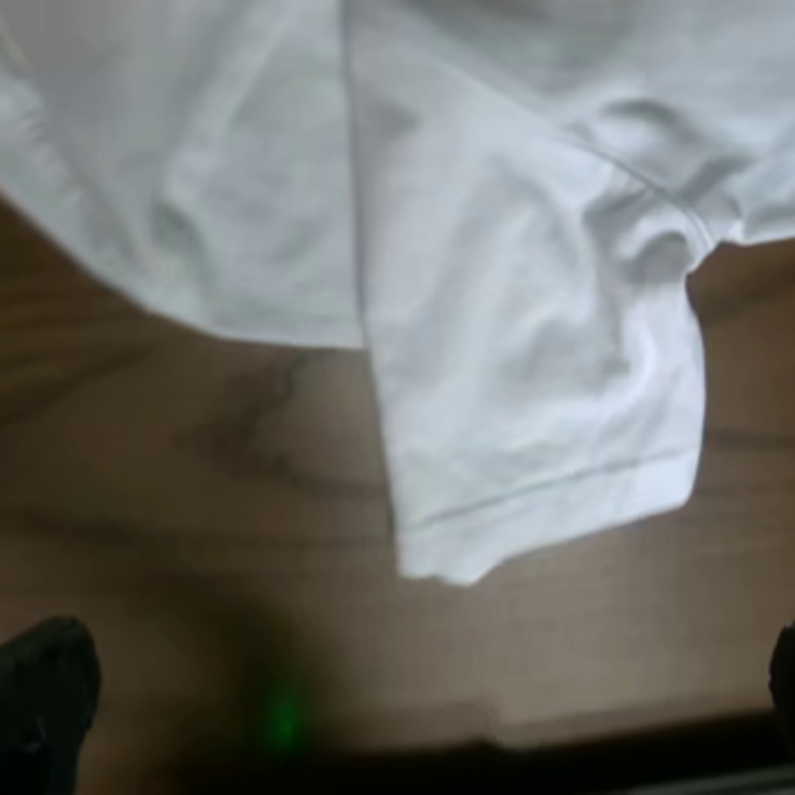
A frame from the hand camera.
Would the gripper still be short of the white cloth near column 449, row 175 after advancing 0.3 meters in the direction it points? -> no
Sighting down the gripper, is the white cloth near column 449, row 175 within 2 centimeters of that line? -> no
